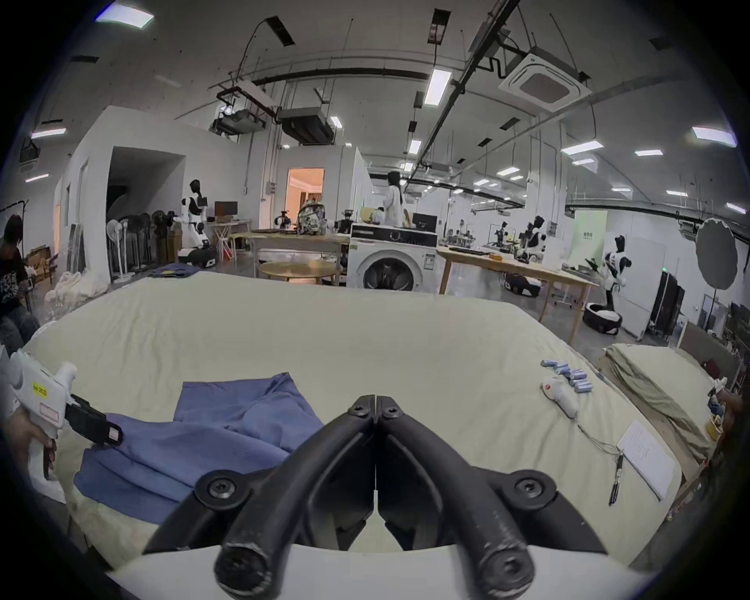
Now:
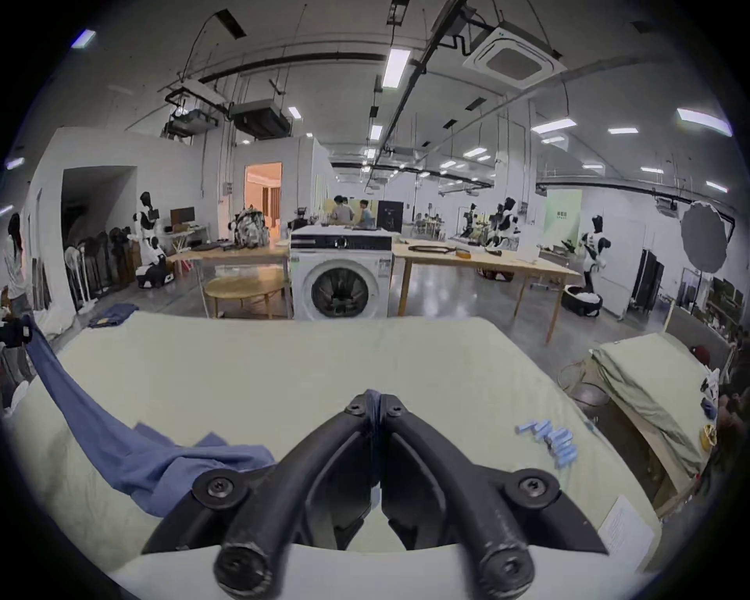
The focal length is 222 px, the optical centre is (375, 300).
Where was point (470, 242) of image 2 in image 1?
[502, 250]
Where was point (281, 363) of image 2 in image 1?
[358, 308]
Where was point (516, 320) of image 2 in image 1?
hidden
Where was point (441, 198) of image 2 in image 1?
[474, 216]
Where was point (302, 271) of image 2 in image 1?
[358, 258]
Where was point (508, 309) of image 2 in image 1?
hidden
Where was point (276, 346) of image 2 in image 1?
[351, 299]
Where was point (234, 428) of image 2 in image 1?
[329, 339]
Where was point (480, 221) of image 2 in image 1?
[510, 239]
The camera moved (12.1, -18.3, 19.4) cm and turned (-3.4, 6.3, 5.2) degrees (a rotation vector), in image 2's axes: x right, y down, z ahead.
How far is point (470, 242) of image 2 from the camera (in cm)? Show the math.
Same point in image 1: (502, 250)
Lens distortion: too large to triangulate
Estimated depth ≈ 162.4 cm
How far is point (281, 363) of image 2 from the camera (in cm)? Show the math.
Same point in image 1: (358, 308)
Lens distortion: too large to triangulate
Estimated depth ≈ 56.9 cm
